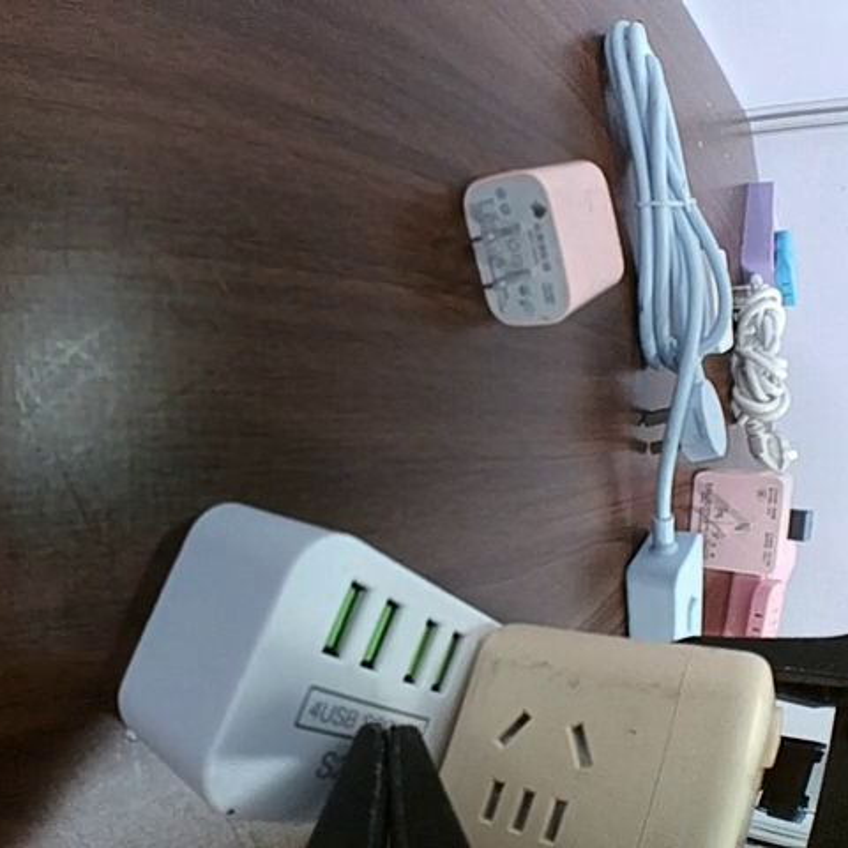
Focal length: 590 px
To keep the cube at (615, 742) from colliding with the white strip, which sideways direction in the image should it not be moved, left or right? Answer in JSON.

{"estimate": "left"}

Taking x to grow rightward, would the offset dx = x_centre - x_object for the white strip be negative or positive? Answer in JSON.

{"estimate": "positive"}

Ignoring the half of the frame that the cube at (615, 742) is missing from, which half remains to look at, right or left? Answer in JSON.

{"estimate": "right"}

